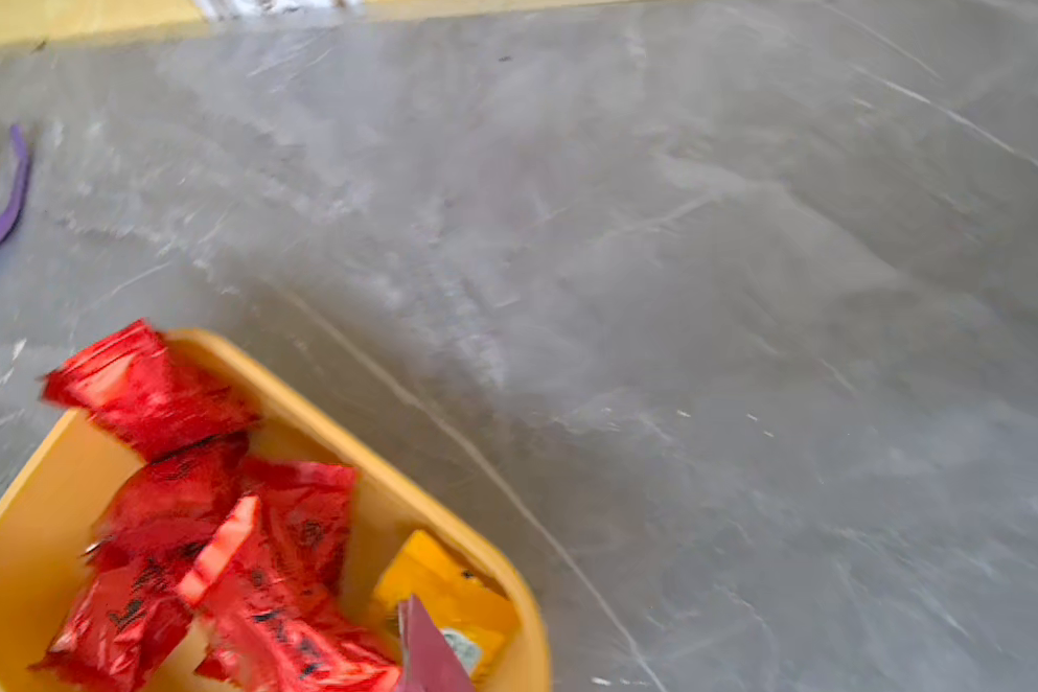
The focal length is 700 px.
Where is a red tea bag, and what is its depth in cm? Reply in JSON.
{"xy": [129, 381], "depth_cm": 29.6}
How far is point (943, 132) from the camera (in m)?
0.334
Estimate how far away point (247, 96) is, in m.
0.455
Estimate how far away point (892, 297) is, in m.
0.314
